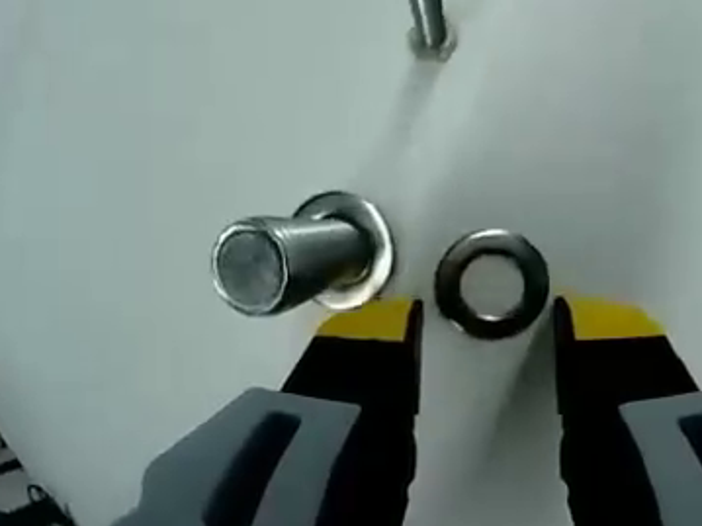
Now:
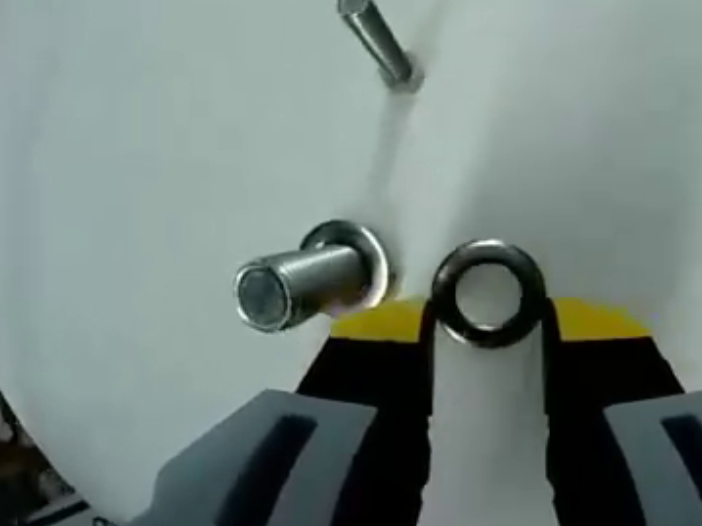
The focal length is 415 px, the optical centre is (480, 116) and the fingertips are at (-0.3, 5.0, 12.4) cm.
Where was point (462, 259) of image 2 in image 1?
[468, 248]
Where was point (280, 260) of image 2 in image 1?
[277, 223]
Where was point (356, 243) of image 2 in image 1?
[358, 220]
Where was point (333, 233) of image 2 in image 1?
[333, 206]
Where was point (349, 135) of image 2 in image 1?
[363, 99]
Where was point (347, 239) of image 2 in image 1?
[348, 215]
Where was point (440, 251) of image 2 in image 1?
[446, 238]
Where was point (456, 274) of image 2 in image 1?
[461, 263]
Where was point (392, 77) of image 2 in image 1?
[422, 40]
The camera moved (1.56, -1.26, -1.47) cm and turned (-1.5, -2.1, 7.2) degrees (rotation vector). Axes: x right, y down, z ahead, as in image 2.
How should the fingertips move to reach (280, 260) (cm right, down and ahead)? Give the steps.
In image 1: (277, 223)
Lens distortion: too large to triangulate
Estimated depth ≈ 9.3 cm
Right of the camera ≈ -5.1 cm
Down from the camera ≈ 3.7 cm
From the fingertips = (right, down, depth) - fingertips = (-5.1, 3.7, 9.3) - (-0.3, 5.0, 12.4) = (-4.8, -1.3, -3.1) cm
Between the fingers? maybe
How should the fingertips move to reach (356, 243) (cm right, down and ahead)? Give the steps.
In image 1: (358, 220)
Lens distortion: too large to triangulate
Estimated depth ≈ 14.1 cm
Right of the camera ≈ -4.5 cm
Down from the camera ≈ 4.6 cm
From the fingertips = (right, down, depth) - fingertips = (-4.5, 4.6, 14.1) - (-0.3, 5.0, 12.4) = (-4.2, -0.4, 1.7) cm
Between the fingers? no
